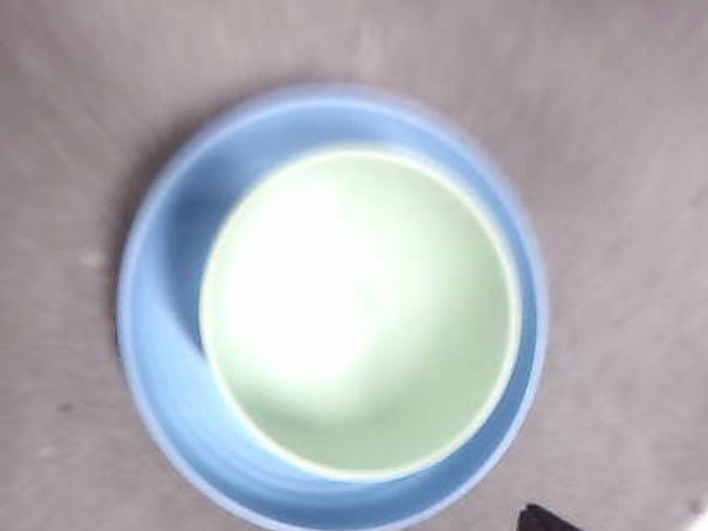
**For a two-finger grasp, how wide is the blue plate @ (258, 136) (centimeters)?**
20.5 cm

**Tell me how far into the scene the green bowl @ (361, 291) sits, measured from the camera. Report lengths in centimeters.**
37.4 cm

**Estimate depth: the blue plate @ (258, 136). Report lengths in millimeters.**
360 mm

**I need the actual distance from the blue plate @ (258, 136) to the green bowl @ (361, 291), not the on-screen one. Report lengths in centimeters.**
8.7 cm

